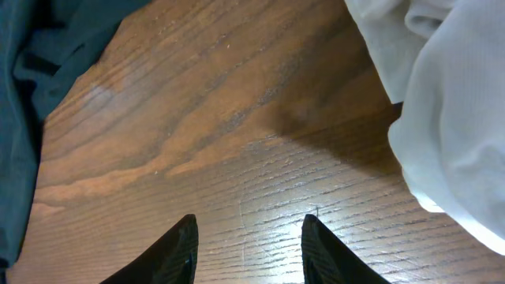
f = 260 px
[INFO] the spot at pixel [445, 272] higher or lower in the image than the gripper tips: lower
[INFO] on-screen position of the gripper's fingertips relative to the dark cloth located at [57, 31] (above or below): below
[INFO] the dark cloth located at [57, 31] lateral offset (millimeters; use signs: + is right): -153
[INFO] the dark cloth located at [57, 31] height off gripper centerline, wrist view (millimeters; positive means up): 66
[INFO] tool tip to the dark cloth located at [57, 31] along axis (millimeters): 145
